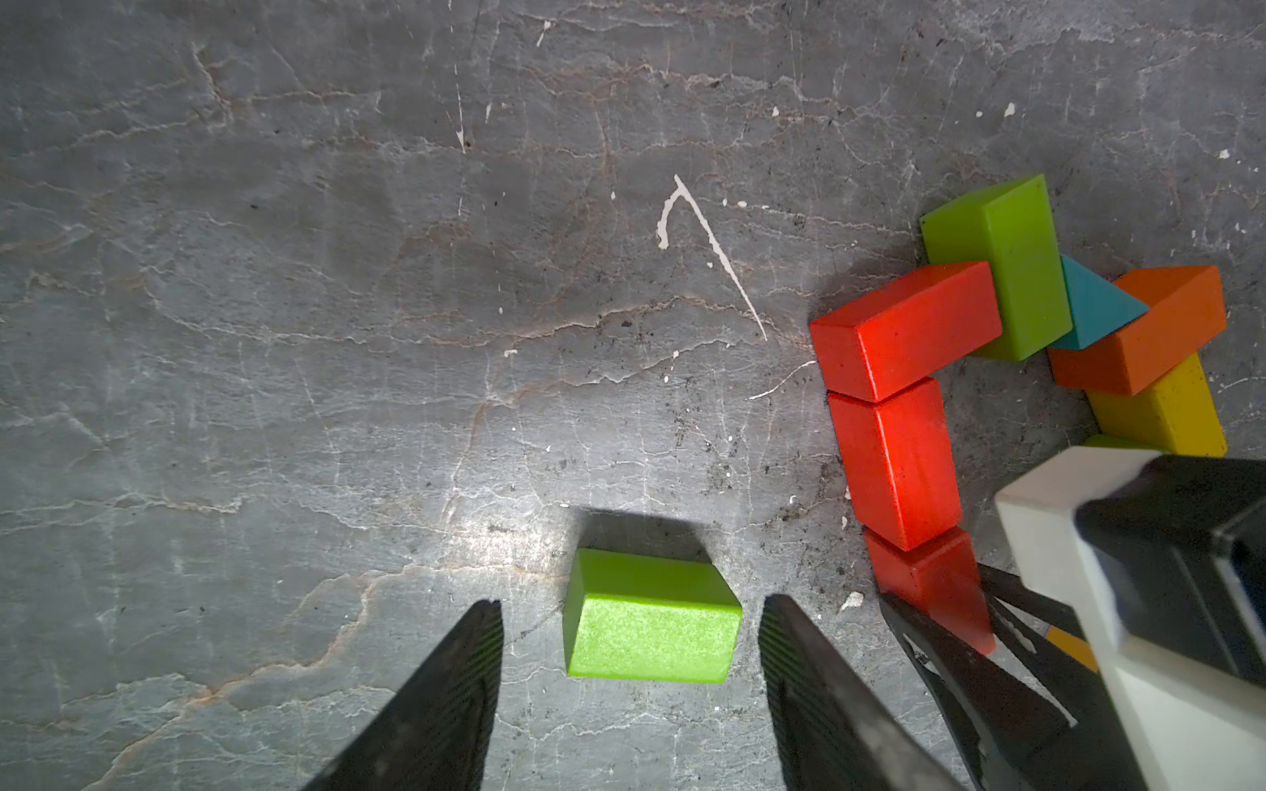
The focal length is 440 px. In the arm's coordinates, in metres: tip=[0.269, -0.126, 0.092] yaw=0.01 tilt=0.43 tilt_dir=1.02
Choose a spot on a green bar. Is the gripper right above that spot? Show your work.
Green bar: at (1008, 260)
Going straight down, the gripper lands at: (583, 496)
Gap right in the image ≈ 0.156 m
Gap up in the image ≈ 0.083 m
Image right, in the arm's axes = (cos(yaw), sin(yaw)) = (cos(0.01), sin(0.01)) = (1.000, 0.010)
Image up, in the arm's axes = (-sin(yaw), cos(yaw)) = (-0.010, 1.000)
Move = gap right × image right + gap up × image up = 0.156 × (1.000, 0.010) + 0.083 × (-0.010, 1.000) = (0.155, 0.085) m
Goal = tip + move = (0.269, -0.126) + (0.155, 0.085) = (0.424, -0.041) m
Distance to move = √(0.155² + 0.085²) = 0.177 m
Lined up (within 0.02 m)? 0.177 ≥ 0.02, so no
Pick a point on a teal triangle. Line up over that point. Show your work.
Teal triangle: at (1096, 310)
Going straight down, the gripper lands at: (583, 496)
Gap right in the image ≈ 0.204 m
Gap up in the image ≈ 0.066 m
Image right, in the arm's axes = (cos(yaw), sin(yaw)) = (cos(0.01), sin(0.01)) = (1.000, 0.010)
Image up, in the arm's axes = (-sin(yaw), cos(yaw)) = (-0.010, 1.000)
Move = gap right × image right + gap up × image up = 0.204 × (1.000, 0.010) + 0.066 × (-0.010, 1.000) = (0.203, 0.068) m
Goal = tip + move = (0.269, -0.126) + (0.203, 0.068) = (0.472, -0.058) m
Distance to move = √(0.203² + 0.068²) = 0.214 m
Already lined up (within 0.02 m)? 0.214 ≥ 0.02, so no
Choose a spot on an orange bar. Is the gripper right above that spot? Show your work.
Orange bar: at (1152, 328)
Going straight down, the gripper lands at: (583, 496)
Gap right in the image ≈ 0.238 m
Gap up in the image ≈ 0.059 m
Image right, in the arm's axes = (cos(yaw), sin(yaw)) = (cos(0.01), sin(0.01)) = (1.000, 0.010)
Image up, in the arm's axes = (-sin(yaw), cos(yaw)) = (-0.010, 1.000)
Move = gap right × image right + gap up × image up = 0.238 × (1.000, 0.010) + 0.059 × (-0.010, 1.000) = (0.237, 0.061) m
Goal = tip + move = (0.269, -0.126) + (0.237, 0.061) = (0.506, -0.065) m
Distance to move = √(0.237² + 0.061²) = 0.245 m
Lined up (within 0.02 m)? 0.245 ≥ 0.02, so no
